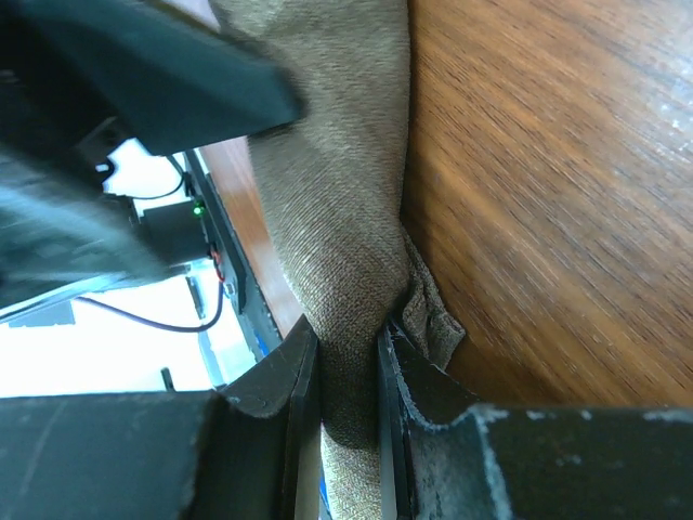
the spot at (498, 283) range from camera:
10 centimeters.
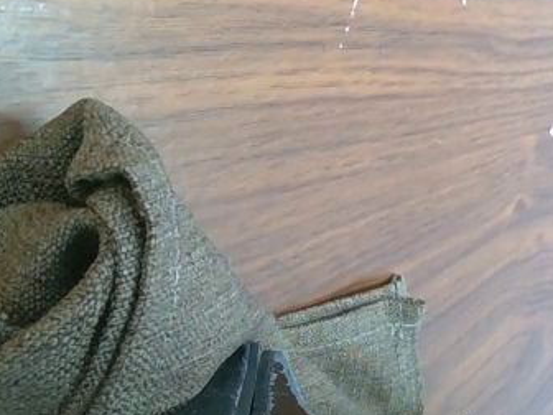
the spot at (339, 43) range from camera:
18 centimeters.
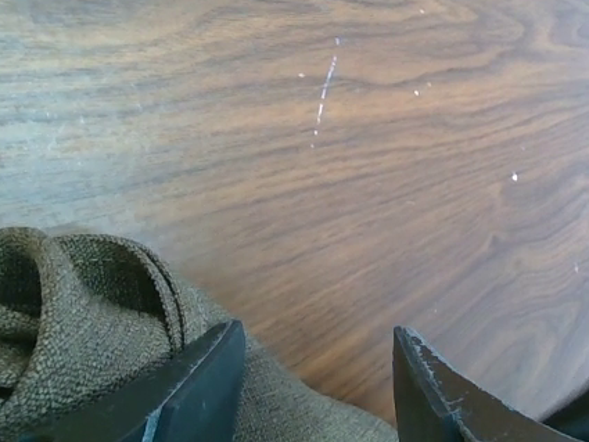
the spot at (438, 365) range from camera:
11 centimeters.
